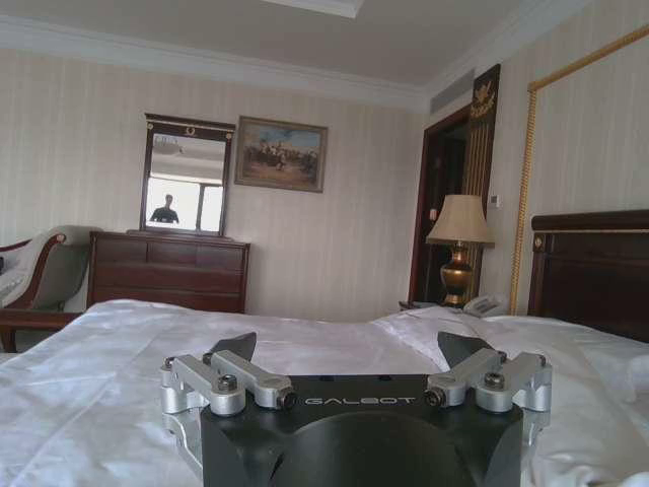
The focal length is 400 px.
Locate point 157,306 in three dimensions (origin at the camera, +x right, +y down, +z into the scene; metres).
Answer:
(-0.669, 0.229, 1.584)

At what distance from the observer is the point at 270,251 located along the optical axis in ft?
11.967

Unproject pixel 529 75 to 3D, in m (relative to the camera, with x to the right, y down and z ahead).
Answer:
(1.234, -1.052, 2.402)

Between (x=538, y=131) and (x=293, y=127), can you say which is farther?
(x=293, y=127)

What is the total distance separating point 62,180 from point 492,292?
3.453 m

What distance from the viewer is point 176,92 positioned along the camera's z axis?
343.7 centimetres

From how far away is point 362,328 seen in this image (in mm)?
1661

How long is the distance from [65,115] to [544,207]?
3.634 meters

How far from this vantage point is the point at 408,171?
3.871 m

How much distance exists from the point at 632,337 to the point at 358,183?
8.425ft

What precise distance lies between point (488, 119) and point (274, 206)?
1.893 meters

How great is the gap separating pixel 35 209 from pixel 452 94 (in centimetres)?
359.1

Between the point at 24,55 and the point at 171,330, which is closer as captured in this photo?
the point at 171,330

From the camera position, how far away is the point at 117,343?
1087mm

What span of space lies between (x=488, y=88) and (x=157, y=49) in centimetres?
270.7

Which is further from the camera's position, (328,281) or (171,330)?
(328,281)

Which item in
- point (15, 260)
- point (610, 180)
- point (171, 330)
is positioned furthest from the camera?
point (15, 260)

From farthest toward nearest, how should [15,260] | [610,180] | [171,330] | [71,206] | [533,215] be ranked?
1. [71,206]
2. [15,260]
3. [533,215]
4. [610,180]
5. [171,330]

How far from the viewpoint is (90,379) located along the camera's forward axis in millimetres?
834

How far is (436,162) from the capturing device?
3716 millimetres

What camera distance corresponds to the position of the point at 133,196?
11.171 ft

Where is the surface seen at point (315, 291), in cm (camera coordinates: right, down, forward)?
(-9.5, 39.6, 374.1)

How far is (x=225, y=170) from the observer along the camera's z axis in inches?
137.94
